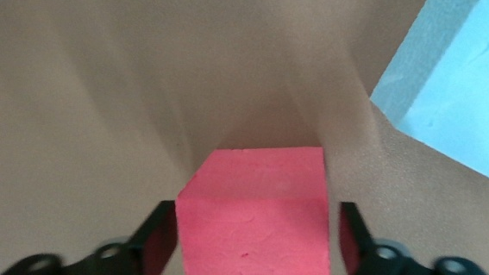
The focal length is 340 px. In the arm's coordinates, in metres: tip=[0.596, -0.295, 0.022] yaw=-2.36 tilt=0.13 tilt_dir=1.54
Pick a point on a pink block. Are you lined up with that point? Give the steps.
Pink block: at (252, 209)
Going straight down, the gripper lands at: (257, 225)
Gap right in the image ≈ 0.003 m
Gap up in the image ≈ 0.025 m
Image right, in the arm's axes = (cos(yaw), sin(yaw)) = (cos(-2.36), sin(-2.36)) = (-0.710, -0.704)
Image up, in the arm's axes = (-sin(yaw), cos(yaw)) = (0.704, -0.710)
Move = gap right × image right + gap up × image up = 0.003 × (-0.710, -0.704) + 0.025 × (0.704, -0.710) = (0.015, -0.020) m
Goal = tip + move = (0.596, -0.295) + (0.015, -0.020) = (0.611, -0.315) m
Length of the move = √(0.015² + (-0.020)²) = 0.025 m
Lined up (within 0.02 m)? 0.025 ≥ 0.02, so no
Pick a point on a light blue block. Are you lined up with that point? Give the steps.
Light blue block: at (464, 86)
Going straight down, the gripper lands at: (257, 225)
Gap right in the image ≈ 0.078 m
Gap up in the image ≈ 0.073 m
Image right, in the arm's axes = (cos(yaw), sin(yaw)) = (cos(-2.36), sin(-2.36)) = (-0.710, -0.704)
Image up, in the arm's axes = (-sin(yaw), cos(yaw)) = (0.704, -0.710)
Move = gap right × image right + gap up × image up = 0.078 × (-0.710, -0.704) + 0.073 × (0.704, -0.710) = (-0.004, -0.107) m
Goal = tip + move = (0.596, -0.295) + (-0.004, -0.107) = (0.592, -0.402) m
Length of the move = √((-0.004)² + (-0.107)²) = 0.107 m
Lined up (within 0.02 m)? 0.107 ≥ 0.02, so no
